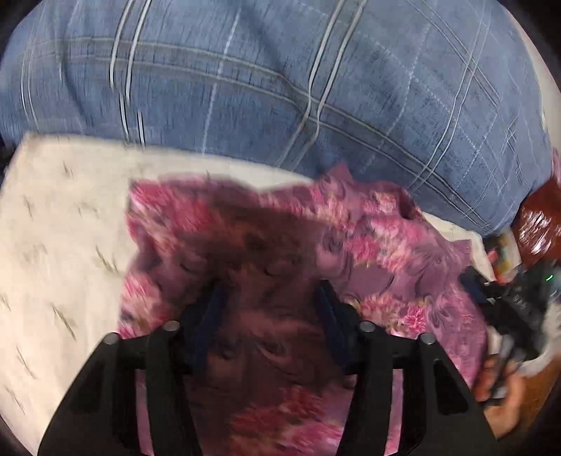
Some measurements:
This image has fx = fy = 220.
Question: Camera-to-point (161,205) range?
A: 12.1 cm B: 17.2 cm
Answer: A

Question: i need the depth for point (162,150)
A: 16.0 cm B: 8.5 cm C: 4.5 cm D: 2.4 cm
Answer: A

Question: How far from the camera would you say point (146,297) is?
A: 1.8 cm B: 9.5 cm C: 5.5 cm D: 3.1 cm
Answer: B

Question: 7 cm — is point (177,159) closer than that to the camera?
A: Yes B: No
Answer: B

